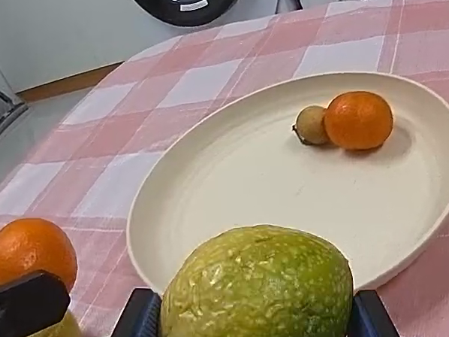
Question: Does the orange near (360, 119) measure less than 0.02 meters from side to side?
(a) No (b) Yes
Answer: (a)

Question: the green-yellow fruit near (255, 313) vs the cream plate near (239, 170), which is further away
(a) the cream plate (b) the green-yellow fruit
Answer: (a)

